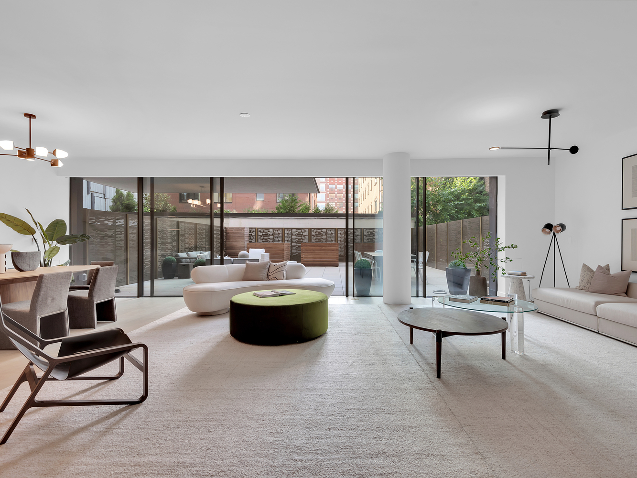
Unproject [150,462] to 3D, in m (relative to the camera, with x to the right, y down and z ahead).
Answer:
(-0.90, 1.20, 1.85)

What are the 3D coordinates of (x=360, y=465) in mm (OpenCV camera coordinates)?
(224, 1204, 1809)

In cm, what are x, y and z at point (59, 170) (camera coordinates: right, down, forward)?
(-502, -133, 679)

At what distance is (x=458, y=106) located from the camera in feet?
13.1

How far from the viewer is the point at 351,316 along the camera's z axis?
17.1ft

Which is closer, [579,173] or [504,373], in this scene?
[504,373]

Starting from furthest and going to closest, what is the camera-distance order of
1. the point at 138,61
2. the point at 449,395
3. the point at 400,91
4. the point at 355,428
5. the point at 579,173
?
the point at 579,173
the point at 400,91
the point at 138,61
the point at 449,395
the point at 355,428

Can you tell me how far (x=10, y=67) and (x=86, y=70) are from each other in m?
0.63

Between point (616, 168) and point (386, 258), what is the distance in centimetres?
373

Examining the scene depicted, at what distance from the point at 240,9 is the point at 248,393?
278 cm

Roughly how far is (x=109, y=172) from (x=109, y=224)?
3.49ft

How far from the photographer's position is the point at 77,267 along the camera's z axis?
507 centimetres

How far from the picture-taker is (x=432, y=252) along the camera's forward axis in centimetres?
688

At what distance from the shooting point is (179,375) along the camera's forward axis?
3.00 metres

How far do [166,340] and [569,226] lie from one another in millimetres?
6689

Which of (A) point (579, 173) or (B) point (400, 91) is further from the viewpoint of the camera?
(A) point (579, 173)

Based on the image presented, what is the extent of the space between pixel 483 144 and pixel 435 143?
0.81 m

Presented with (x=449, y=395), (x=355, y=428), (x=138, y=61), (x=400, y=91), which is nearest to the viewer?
(x=355, y=428)

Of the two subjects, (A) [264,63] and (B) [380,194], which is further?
(B) [380,194]

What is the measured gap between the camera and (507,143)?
17.8ft

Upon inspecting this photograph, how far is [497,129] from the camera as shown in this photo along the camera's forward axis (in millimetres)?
4757

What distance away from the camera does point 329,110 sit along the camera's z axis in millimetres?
4180

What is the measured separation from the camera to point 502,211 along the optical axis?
6549 millimetres
